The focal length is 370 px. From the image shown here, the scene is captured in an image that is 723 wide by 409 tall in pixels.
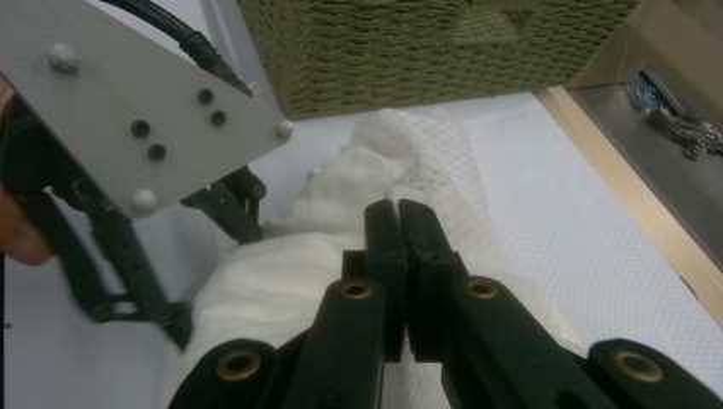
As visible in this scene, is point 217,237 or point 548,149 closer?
point 217,237

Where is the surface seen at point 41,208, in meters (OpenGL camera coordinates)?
(-0.115, -0.002, -0.132)

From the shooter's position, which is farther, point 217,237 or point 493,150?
point 493,150

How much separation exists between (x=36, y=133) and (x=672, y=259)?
48.7cm

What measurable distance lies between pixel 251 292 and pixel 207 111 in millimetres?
89

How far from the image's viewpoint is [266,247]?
0.179m

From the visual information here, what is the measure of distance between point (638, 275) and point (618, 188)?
0.123 meters

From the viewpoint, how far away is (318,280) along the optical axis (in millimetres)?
173

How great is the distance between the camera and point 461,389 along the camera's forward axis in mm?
67

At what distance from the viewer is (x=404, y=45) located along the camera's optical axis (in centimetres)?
30.6

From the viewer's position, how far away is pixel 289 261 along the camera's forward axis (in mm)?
173

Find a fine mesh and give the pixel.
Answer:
[512, 196]

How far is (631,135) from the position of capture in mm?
1297

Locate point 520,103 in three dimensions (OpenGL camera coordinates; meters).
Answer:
(0.179, 0.113, -0.412)

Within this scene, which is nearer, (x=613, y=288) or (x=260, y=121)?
(x=260, y=121)

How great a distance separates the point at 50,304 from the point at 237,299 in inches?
5.02

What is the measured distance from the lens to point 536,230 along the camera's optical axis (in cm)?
31.3

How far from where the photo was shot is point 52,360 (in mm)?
193
